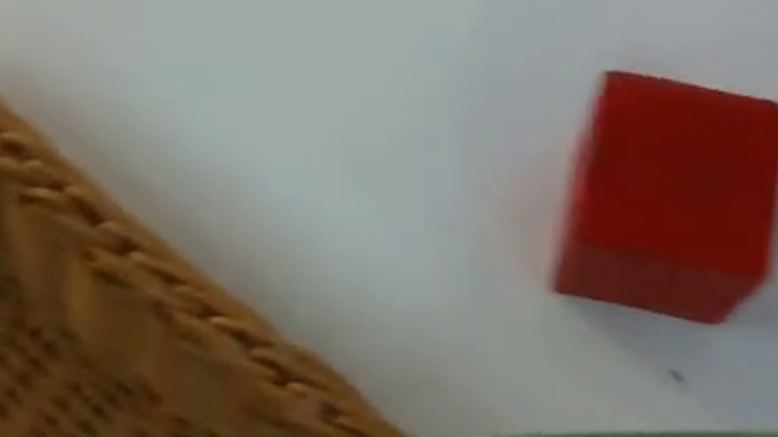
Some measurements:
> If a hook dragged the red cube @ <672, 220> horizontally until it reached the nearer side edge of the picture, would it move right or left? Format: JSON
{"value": "right"}
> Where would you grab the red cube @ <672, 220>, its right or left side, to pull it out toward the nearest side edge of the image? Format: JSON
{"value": "right"}
